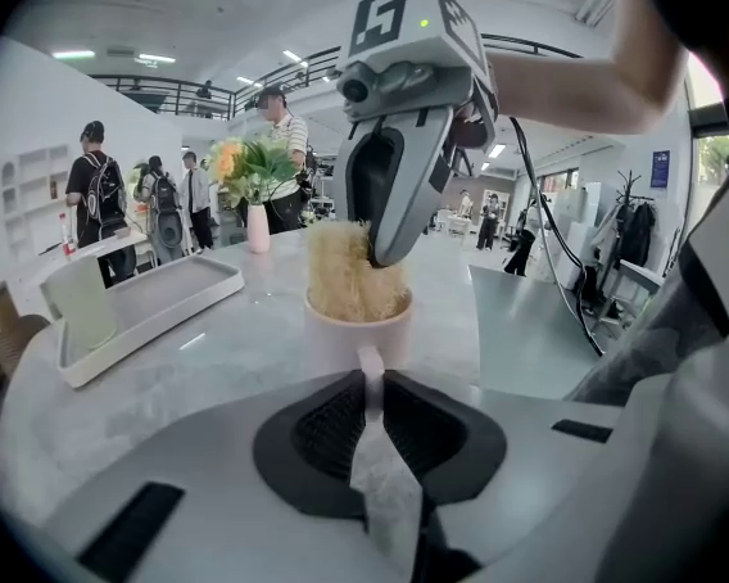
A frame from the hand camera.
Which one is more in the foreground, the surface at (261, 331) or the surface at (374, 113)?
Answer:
the surface at (374, 113)
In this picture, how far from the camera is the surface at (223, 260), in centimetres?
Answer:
about 43.6 cm
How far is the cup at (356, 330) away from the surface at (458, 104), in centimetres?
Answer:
about 14.4 cm
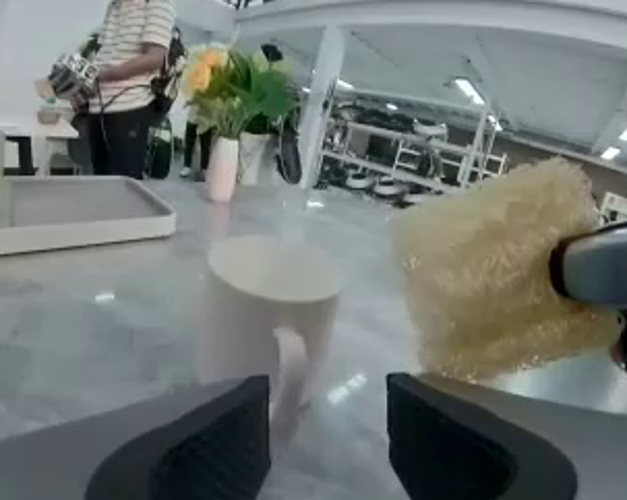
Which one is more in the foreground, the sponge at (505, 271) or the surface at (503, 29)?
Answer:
the sponge at (505, 271)
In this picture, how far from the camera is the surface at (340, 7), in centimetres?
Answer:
about 335.2 cm
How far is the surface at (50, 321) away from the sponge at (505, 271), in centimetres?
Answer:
about 29.8 cm
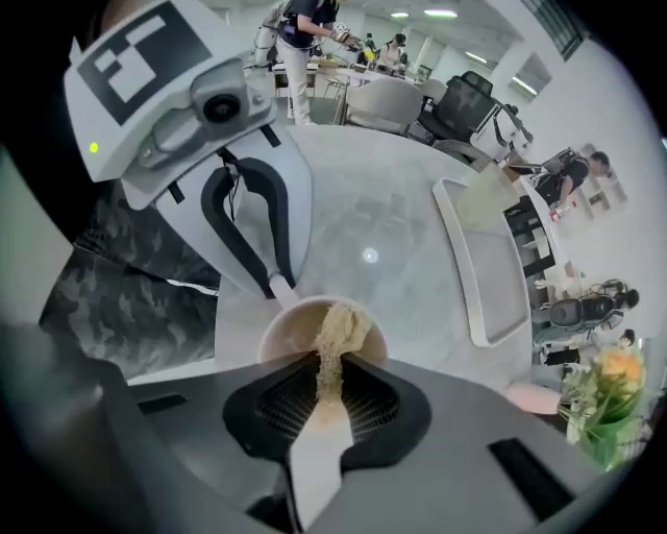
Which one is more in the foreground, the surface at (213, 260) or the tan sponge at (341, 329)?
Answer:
the surface at (213, 260)
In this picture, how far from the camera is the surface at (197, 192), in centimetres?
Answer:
about 6.9 cm
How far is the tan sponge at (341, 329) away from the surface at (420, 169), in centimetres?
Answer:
about 36.7 cm
